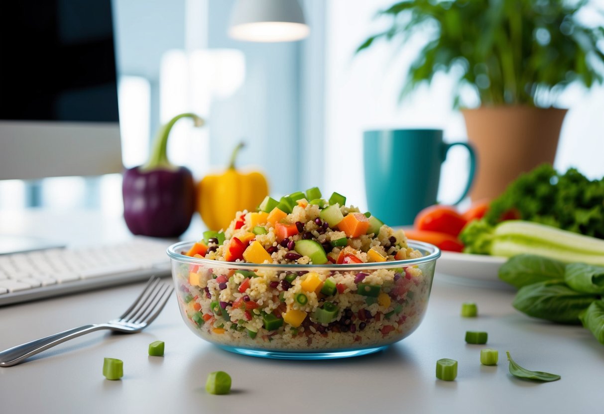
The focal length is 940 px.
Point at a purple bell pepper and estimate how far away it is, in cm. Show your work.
Position in the image: (159, 190)
Edge pixels: (151, 235), (176, 116)
Size in the image = √((176 - 151)² + (235 - 116)²) = 122 px
Actual size ≈ 12.3 cm
Distance from the camera = focal length × actual size / size in the image = 940 × 12.3 / 122 = 94.8 cm
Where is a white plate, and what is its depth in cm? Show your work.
Position in the image: (471, 268)
Edge pixels: (436, 261), (510, 286)
Size in the image = √((510 - 436)² + (286 - 261)²) = 78 px
Actual size ≈ 6.2 cm
Distance from the camera = focal length × actual size / size in the image = 940 × 6.2 / 78 = 74.7 cm
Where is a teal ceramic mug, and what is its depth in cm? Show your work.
Position in the image: (405, 171)
Edge pixels: (369, 206), (441, 139)
Size in the image = √((441 - 369)² + (206 - 139)²) = 98 px
Actual size ≈ 10.4 cm
Distance from the camera = focal length × actual size / size in the image = 940 × 10.4 / 98 = 99.8 cm
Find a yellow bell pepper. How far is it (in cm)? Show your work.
Position in the image: (229, 194)
Edge pixels: (201, 215), (260, 172)
Size in the image = √((260 - 201)² + (215 - 172)²) = 73 px
Actual size ≈ 7.5 cm
Distance from the camera = focal length × actual size / size in the image = 940 × 7.5 / 73 = 96.6 cm
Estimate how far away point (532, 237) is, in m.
0.74
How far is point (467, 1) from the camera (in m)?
1.20
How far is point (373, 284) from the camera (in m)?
0.58
